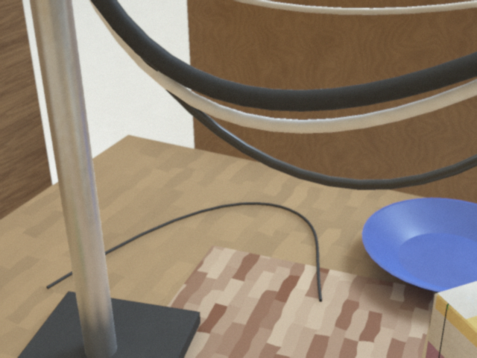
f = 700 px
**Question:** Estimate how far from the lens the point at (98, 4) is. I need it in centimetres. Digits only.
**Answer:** 38.6

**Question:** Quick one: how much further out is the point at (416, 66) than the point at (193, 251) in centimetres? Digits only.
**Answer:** 21.3

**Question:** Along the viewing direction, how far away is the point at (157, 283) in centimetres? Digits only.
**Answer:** 62.0

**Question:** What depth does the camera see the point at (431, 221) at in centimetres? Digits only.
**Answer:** 68.3

